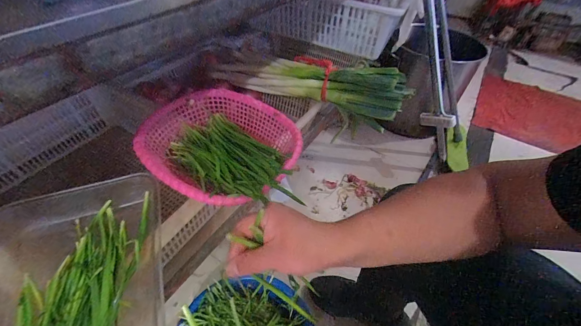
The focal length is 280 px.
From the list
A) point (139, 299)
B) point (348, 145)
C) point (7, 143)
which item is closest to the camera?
point (139, 299)

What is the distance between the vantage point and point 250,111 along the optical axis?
623 millimetres

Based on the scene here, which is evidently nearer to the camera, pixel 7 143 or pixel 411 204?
pixel 411 204

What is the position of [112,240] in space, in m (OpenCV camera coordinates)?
(-0.288, 0.126, 0.448)

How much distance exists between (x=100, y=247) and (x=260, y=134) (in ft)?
1.179

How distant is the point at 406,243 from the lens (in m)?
0.325

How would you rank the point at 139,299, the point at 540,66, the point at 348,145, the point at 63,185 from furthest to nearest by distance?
the point at 540,66, the point at 348,145, the point at 63,185, the point at 139,299

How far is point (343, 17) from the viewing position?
1007 mm

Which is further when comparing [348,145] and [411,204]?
[348,145]

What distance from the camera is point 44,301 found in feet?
1.298

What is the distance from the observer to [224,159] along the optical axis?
0.503m

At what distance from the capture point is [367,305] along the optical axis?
0.780 meters

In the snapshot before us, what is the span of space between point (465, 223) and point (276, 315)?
548 mm

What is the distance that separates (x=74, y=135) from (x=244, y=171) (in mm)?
603

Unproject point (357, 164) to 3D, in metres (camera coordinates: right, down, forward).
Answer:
(0.298, 0.006, 1.235)

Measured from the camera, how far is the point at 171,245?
56.2 cm

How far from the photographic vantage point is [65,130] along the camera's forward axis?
75.1 cm

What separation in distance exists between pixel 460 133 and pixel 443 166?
0.976 feet

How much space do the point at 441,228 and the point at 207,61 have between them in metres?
0.809

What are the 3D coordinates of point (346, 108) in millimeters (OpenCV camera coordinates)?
(148, -145, 737)

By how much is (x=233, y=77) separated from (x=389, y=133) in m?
0.827

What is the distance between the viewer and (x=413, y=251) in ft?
1.091

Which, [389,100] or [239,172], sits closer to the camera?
[239,172]
